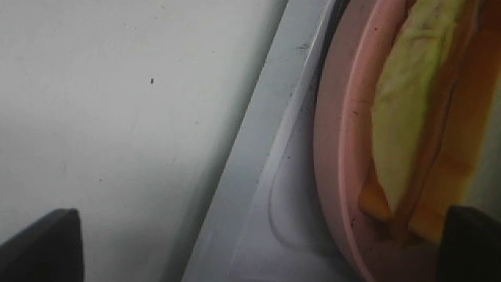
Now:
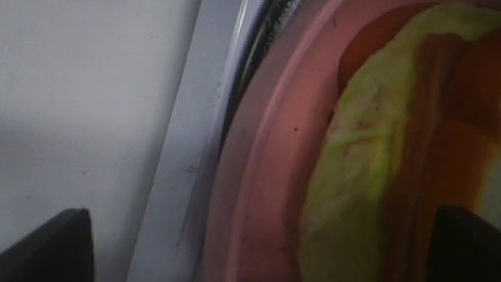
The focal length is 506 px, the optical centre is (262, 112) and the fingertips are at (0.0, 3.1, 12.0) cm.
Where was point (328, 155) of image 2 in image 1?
[401, 43]
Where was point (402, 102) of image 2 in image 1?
[452, 15]
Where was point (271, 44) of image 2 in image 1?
out of view
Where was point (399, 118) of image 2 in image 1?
[450, 25]
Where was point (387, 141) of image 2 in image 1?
[440, 40]
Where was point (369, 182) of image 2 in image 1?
[424, 67]
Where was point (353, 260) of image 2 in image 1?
[406, 120]
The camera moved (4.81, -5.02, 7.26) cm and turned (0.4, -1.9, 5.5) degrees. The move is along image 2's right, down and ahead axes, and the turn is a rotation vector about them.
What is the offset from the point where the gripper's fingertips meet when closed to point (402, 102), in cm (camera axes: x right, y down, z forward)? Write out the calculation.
In image 1: (452, 15)
Lens distortion: small
Without the rotation = (452, 15) rotated by (-0.4, 1.9, -5.5) degrees = (461, -1)
Disparity in y = -1 - 102 = -103 px
Pixels from centre = -1 - 112 = -113 px
Depth = (focal length * move down - pixels from centre * move ahead) / disparity = (506 * (-5.02) - (-113) * 7.26) / (-103) = (-2540.12 - (-820.38)) / (-103) = -1719.74 / (-103) = 16.7 cm
Right of the camera = (x - centre x) * depth / focal length = (402 - 262) * 16.7 / 506 = 4.6 cm
Down from the camera = (y - centre y) * depth / focal length = (102 - 112) * 16.7 / 506 = -0.3 cm
Offset = (right, down, depth) - fingertips = (4.6, -0.3, 16.7) - (0.0, 3.1, 12.0) = (4.6, -3.4, 4.7) cm
Between the fingers? no
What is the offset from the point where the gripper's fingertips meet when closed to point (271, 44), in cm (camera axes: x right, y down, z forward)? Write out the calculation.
In image 1: out of view, so can't triangulate
Depth ≈ 16.3 cm
Right of the camera = (x - centre x) * depth / focal length = (271 - 262) * 16.3 / 506 = 0.3 cm
Down from the camera = (y - centre y) * depth / focal length = (44 - 112) * 16.3 / 506 = -2.2 cm
Offset = (right, down, depth) - fingertips = (0.3, -2.2, 16.3) - (0.0, 3.1, 12.0) = (0.3, -5.3, 4.3) cm
Between the fingers? no
